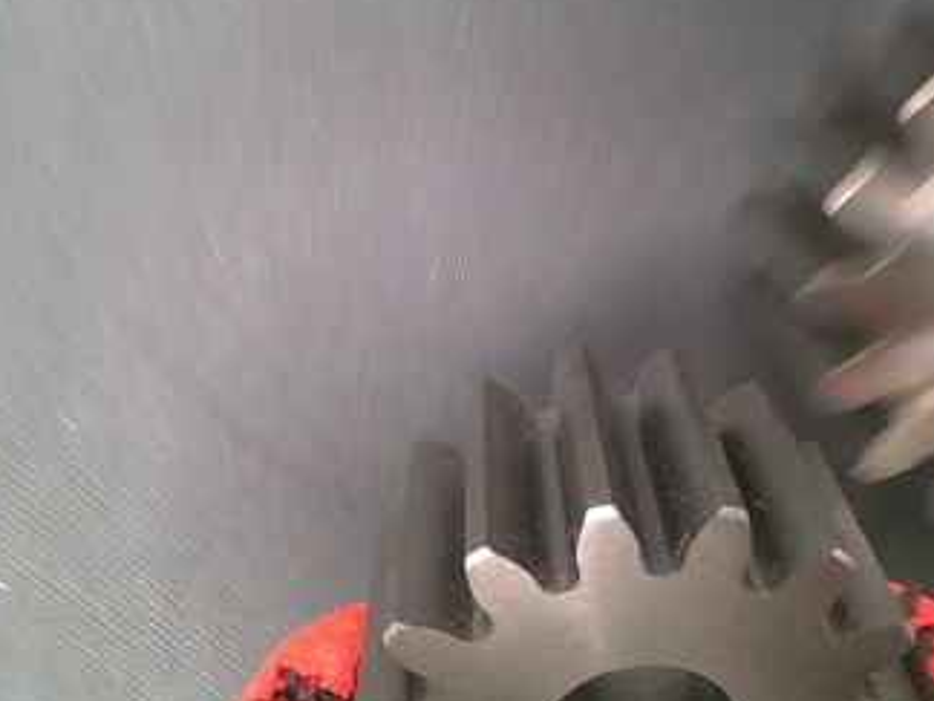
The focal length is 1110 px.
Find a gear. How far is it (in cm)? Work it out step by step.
Position in the image: (644, 644)
Opposite edges: (384, 640), (909, 640)
Size in pixels = 909 - 384 = 525 px
Actual size ~ 3.7 cm
Distance from the camera = focal length * actual size / size in pixels = 1110 * 3.7 / 525 = 7.8 cm
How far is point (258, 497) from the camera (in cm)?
14.0
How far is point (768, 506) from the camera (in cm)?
8.2
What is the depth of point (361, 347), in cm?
13.3
